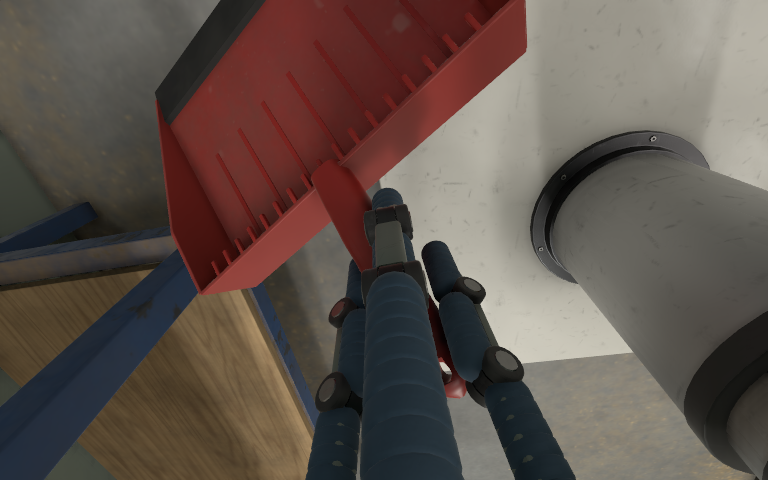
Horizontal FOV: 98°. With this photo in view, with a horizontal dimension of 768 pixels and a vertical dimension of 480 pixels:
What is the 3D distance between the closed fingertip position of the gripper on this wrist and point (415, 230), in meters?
0.25

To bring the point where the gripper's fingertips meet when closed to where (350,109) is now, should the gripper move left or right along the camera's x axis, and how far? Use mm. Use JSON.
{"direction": "left", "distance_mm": 29}

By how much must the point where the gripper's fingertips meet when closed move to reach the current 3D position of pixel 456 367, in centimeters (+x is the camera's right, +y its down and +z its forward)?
(2.0, 4.1, -5.0)

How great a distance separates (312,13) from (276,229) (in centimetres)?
16.0

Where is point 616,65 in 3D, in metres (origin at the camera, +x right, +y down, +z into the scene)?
(0.225, -0.169, 0.327)

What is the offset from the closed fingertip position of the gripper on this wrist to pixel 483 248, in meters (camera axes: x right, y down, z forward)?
(0.120, 0.004, 0.253)

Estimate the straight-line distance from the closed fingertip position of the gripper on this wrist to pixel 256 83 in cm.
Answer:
18.6

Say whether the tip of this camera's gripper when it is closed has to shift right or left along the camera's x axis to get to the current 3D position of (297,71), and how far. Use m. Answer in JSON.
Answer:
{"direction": "left", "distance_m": 0.070}

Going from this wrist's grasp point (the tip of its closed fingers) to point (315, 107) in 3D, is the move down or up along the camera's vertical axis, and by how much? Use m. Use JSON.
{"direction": "up", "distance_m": 0.101}

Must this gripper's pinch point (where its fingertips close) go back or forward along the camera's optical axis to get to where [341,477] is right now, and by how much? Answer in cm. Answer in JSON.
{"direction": "back", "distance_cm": 7.4}

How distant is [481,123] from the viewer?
1.167 ft

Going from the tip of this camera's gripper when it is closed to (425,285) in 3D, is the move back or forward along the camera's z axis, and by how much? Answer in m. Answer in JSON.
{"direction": "back", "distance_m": 0.082}

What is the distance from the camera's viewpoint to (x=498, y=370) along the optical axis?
114mm

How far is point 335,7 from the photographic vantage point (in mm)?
232

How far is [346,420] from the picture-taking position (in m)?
0.12

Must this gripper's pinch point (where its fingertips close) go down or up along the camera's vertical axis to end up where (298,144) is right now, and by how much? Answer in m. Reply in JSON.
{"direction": "up", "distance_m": 0.076}

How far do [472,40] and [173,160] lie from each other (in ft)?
0.82

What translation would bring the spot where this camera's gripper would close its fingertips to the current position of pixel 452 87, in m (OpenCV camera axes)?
(0.029, -0.086, -0.002)

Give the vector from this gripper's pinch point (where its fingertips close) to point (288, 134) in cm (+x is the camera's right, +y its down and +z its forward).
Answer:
(-7.7, -8.5, 7.3)

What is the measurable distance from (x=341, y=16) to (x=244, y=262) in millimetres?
178
